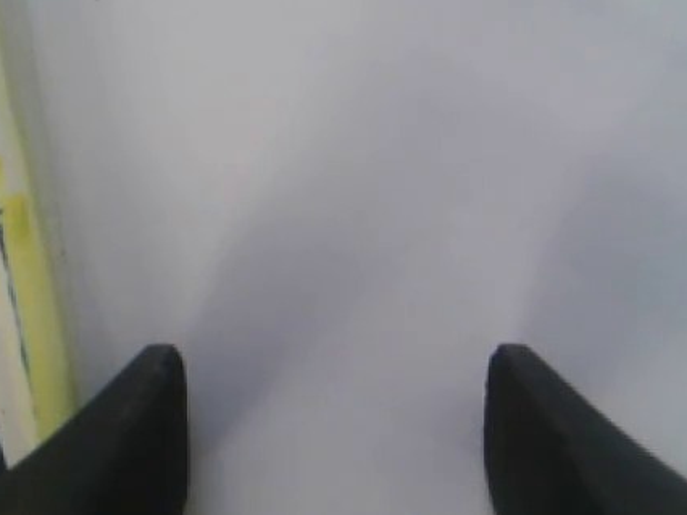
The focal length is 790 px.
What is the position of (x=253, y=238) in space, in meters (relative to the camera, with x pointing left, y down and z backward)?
(0.015, -0.003, -0.136)

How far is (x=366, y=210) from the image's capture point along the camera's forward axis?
137mm

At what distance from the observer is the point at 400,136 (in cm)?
13.8

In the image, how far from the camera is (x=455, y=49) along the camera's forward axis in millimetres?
140

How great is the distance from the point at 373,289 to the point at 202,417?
0.04 meters

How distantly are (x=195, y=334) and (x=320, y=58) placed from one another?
0.05 metres

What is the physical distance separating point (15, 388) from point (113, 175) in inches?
1.50

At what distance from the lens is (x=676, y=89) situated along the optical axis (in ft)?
0.46

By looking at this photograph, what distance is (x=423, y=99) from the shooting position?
0.455 feet

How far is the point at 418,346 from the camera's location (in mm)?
135

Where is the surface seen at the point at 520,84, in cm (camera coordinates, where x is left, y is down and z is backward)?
(-3.1, -3.0, -13.9)

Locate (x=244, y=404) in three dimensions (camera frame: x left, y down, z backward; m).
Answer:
(0.016, 0.024, -0.133)

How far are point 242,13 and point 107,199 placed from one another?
4.1cm

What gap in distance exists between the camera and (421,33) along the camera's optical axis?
5.51 inches

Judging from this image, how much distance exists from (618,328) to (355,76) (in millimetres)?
62

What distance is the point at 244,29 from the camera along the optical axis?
0.14m

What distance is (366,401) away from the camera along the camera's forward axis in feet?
0.44

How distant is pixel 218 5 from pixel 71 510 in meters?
0.09
